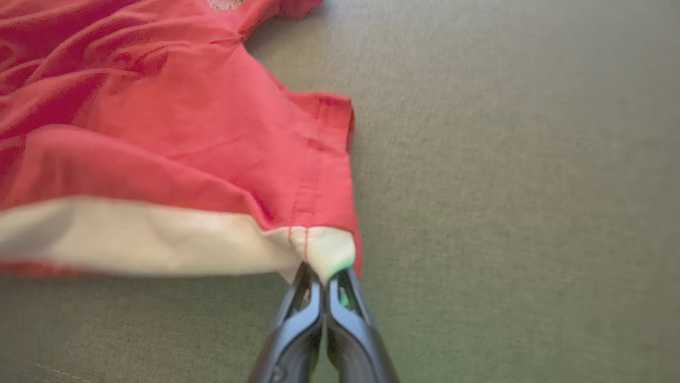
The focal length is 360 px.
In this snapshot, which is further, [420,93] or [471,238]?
[420,93]

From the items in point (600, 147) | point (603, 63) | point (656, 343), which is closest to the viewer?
point (656, 343)

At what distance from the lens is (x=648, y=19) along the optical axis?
0.879 feet

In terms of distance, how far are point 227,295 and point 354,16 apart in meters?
0.23

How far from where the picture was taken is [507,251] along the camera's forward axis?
159 mm

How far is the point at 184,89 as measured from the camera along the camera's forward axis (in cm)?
19.4

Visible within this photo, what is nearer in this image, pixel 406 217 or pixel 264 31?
pixel 406 217

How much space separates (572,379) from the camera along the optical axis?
130 mm

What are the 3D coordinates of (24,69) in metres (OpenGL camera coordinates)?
(-0.210, 0.082, -0.223)

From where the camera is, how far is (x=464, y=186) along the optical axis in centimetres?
17.9

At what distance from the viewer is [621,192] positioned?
17.4cm

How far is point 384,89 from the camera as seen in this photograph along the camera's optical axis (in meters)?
0.22

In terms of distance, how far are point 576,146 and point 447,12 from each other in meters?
0.15

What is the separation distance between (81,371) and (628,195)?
259 millimetres

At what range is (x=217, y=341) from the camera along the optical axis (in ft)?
0.48

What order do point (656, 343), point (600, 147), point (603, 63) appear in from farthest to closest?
point (603, 63) > point (600, 147) > point (656, 343)

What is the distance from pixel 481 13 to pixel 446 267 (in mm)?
212

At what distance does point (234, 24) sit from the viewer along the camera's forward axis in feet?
0.78

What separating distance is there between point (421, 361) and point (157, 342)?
11.0cm

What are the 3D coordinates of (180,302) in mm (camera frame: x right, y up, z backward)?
(-71, -50, -154)

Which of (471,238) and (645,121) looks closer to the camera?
(471,238)

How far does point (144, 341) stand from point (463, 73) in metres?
0.23

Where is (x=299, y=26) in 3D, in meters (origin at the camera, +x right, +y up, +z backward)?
(-0.031, 0.124, -0.271)
